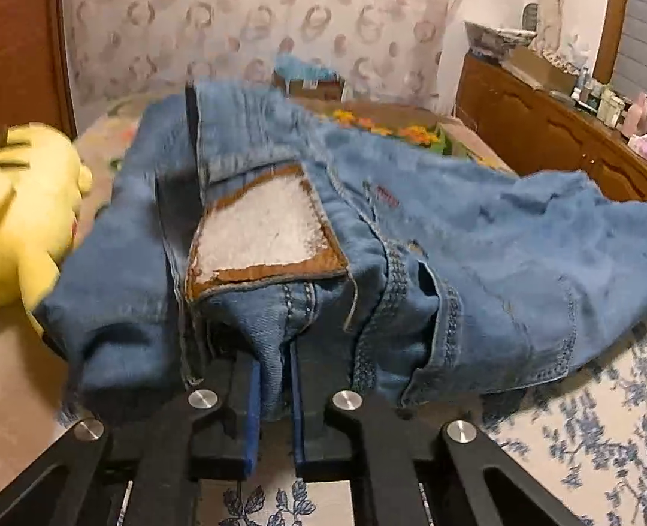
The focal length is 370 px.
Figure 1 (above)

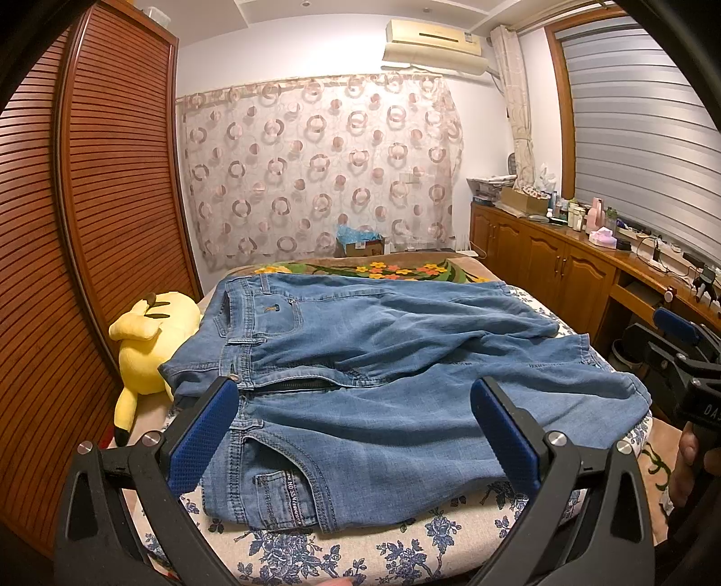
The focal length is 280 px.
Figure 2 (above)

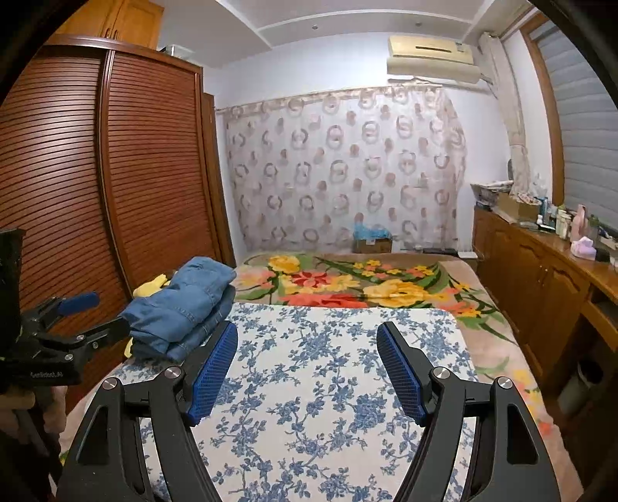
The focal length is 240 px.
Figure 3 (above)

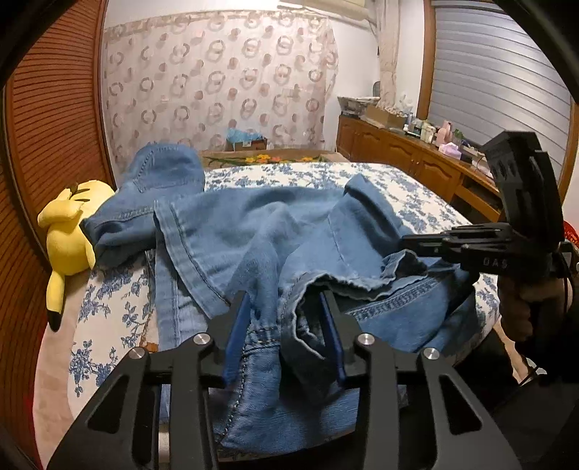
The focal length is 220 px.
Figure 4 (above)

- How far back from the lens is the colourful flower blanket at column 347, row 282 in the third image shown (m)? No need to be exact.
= 1.16
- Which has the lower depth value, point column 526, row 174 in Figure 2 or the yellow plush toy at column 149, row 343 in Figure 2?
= yellow plush toy at column 149, row 343 in Figure 2
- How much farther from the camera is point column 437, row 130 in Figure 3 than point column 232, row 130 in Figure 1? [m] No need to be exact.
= 1.46
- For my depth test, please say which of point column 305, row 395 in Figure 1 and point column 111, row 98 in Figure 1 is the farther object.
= point column 111, row 98 in Figure 1
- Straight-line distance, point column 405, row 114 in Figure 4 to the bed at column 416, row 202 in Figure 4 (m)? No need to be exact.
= 1.69
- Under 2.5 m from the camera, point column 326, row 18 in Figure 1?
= Yes
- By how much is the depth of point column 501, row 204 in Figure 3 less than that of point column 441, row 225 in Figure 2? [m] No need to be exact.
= 0.72
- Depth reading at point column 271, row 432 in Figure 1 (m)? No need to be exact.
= 0.17
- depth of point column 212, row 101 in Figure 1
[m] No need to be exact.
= 0.18
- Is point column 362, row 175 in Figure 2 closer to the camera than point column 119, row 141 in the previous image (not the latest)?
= No
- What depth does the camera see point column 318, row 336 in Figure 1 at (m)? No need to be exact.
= 0.11
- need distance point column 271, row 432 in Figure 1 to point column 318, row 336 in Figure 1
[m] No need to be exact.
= 0.09
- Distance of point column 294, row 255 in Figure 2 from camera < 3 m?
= Yes
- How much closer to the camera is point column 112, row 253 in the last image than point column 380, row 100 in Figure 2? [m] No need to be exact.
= 1.45
